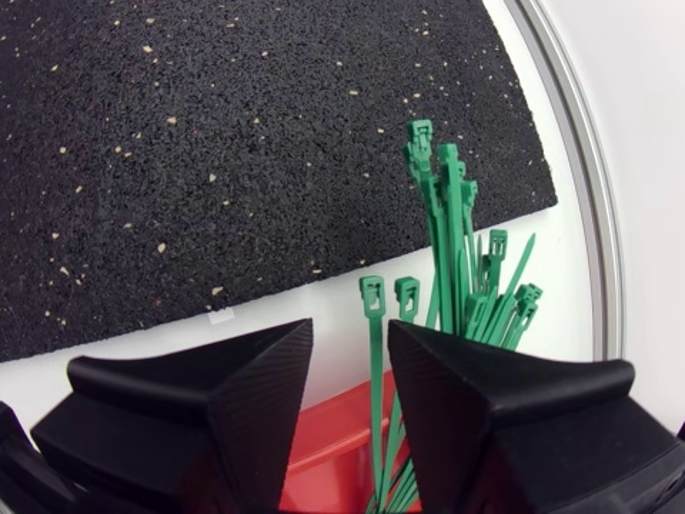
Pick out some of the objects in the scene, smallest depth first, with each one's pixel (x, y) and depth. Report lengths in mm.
green cable tie: [470, 189]; 121 mm
green cable tie: [475, 303]; 122 mm
green cable tie: [463, 280]; 124 mm
green cable tie: [498, 239]; 129 mm
green cable tie: [394, 439]; 136 mm
red plastic bin: [328, 470]; 183 mm

